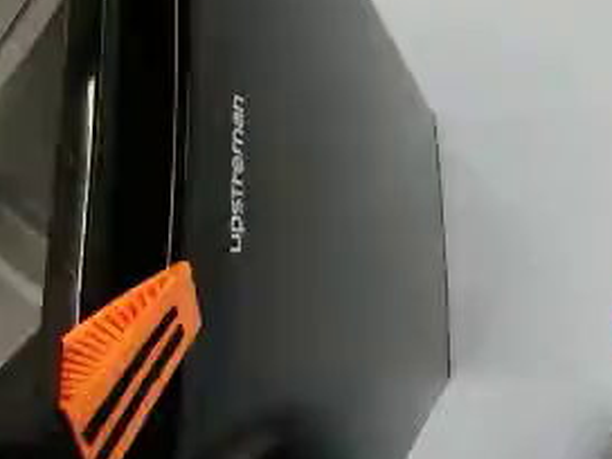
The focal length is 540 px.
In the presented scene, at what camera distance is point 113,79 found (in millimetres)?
217

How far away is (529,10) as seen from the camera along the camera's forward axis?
0.912 m

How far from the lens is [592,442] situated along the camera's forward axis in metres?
0.819

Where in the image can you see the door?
(313, 145)

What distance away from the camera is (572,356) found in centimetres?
84.0

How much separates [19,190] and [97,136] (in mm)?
634

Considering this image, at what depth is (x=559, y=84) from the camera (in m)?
0.884

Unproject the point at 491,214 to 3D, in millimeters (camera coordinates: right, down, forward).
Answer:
(325, -24, 908)

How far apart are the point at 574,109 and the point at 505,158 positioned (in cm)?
15.3

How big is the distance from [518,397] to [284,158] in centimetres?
72.8

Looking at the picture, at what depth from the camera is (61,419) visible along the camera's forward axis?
13.3cm

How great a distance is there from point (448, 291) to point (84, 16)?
2.663 feet

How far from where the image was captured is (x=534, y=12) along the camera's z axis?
2.984 ft

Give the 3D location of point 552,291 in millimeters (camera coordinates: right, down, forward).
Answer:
(411, 106, 860)

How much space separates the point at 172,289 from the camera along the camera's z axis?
17.9 centimetres
